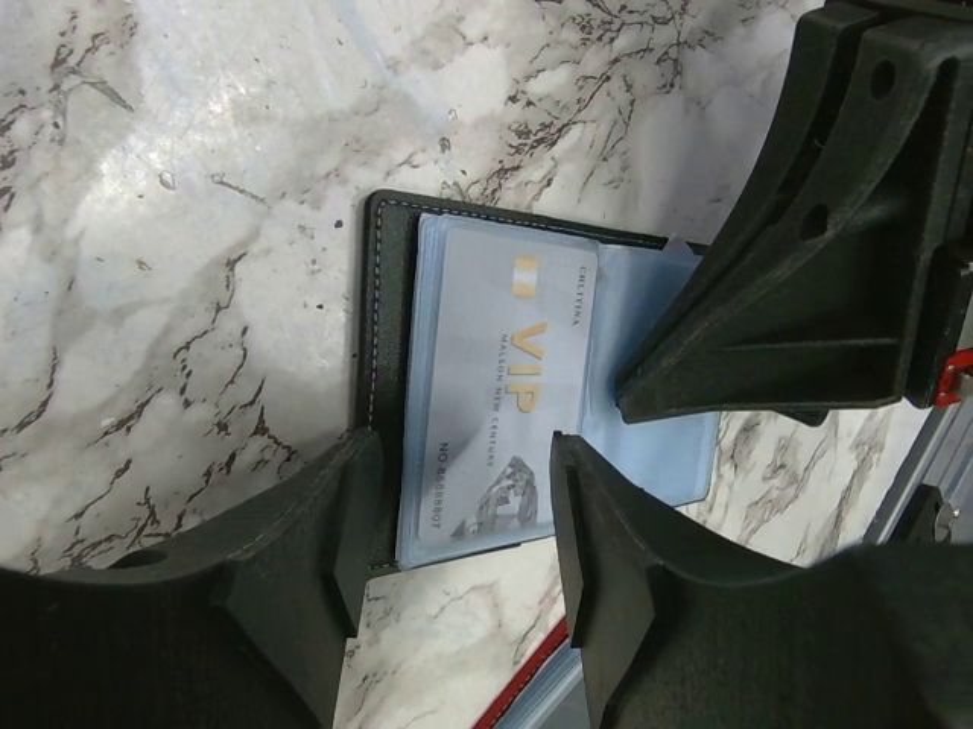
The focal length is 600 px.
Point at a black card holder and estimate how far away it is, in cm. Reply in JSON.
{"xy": [393, 213], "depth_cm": 15.0}
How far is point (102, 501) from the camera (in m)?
0.128
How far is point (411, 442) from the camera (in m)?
0.158
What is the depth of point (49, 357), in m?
0.118
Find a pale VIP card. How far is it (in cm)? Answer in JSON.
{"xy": [519, 292], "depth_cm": 16.9}
